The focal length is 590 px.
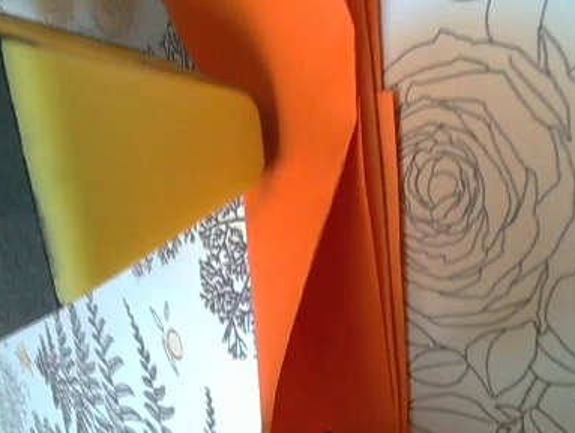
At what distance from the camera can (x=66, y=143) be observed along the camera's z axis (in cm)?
7.6

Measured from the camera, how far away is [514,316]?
7.3cm

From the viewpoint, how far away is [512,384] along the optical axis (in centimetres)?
7.5

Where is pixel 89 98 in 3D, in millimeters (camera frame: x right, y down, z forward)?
(-26, -15, 77)

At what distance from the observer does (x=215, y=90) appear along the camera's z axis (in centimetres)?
9.0

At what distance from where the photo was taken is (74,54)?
0.077 meters

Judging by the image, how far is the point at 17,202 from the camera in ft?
0.251

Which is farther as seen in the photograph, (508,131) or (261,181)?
(261,181)

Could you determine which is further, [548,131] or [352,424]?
[352,424]

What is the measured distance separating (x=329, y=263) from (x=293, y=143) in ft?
0.067

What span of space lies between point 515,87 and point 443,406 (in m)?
0.045

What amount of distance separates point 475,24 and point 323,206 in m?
0.033

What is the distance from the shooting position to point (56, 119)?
7.5 centimetres

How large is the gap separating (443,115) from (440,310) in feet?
0.088

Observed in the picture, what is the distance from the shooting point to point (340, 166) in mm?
87

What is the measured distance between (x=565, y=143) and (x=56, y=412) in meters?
0.232

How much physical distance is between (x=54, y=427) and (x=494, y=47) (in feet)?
0.784

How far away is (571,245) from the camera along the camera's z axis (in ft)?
0.219

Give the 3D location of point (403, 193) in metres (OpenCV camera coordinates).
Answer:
(0.017, -0.003, 0.084)

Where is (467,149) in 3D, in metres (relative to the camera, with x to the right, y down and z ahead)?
(0.023, -0.009, 0.075)

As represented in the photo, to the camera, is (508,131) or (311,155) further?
(311,155)
